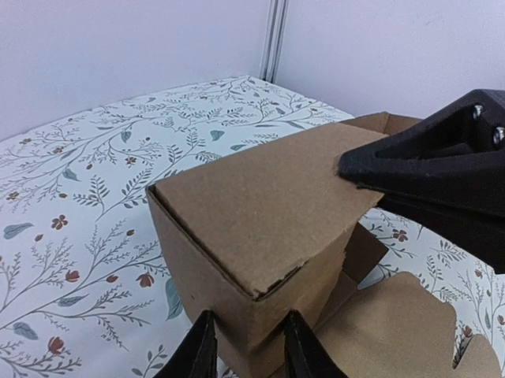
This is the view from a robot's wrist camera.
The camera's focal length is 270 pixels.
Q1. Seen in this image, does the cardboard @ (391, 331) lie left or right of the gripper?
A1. right

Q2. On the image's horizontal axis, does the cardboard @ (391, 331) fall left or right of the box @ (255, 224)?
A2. right

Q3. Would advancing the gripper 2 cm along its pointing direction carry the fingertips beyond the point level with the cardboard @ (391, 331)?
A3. no

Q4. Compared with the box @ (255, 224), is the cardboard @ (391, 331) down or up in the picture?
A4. down

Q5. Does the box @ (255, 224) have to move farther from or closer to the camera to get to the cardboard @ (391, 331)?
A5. farther

